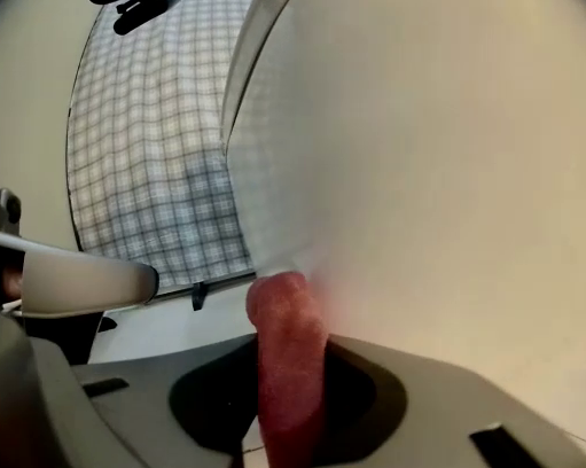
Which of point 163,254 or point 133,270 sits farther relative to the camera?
point 163,254

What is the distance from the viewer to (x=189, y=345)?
335mm

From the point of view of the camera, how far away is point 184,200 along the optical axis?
53.7 centimetres

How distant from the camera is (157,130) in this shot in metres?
0.47

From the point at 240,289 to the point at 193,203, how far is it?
34.0 cm

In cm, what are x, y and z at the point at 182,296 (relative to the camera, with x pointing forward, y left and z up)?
(53.9, 39.9, -22.2)

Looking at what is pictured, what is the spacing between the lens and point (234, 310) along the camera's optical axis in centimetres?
46.2

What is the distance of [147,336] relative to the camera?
1.163 feet

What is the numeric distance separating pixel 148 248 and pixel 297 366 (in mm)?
655

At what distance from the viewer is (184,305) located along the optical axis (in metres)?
0.49

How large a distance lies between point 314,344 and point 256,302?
0.144 ft

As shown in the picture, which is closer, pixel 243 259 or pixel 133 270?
pixel 133 270

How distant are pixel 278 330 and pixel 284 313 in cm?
1.0

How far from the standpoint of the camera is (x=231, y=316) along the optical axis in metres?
0.44

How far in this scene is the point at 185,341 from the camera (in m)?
0.35

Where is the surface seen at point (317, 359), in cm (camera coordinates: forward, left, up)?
(7.6, -1.2, -6.5)

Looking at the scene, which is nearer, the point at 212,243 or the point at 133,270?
the point at 133,270
